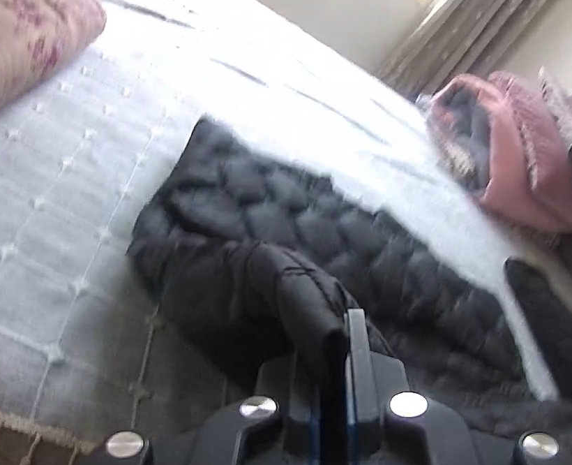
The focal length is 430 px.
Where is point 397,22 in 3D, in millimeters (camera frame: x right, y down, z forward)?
(739, -1453, 2651)

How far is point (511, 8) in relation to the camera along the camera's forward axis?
7.882 feet

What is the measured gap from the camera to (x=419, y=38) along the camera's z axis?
8.575ft

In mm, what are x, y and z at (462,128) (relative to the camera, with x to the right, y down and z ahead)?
(655, -391, 1486)

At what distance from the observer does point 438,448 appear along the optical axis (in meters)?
0.063

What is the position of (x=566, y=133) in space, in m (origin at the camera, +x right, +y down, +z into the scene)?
(0.977, -0.348, 1.248)

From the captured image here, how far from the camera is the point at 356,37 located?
272.9 centimetres

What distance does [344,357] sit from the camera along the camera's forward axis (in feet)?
0.316

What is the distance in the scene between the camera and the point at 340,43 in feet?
9.045

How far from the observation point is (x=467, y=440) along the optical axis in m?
0.064

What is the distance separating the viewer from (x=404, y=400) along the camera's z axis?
0.253 ft

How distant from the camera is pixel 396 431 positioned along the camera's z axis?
2.85 inches

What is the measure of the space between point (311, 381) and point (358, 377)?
0.012 m

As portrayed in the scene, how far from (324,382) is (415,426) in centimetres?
2.7
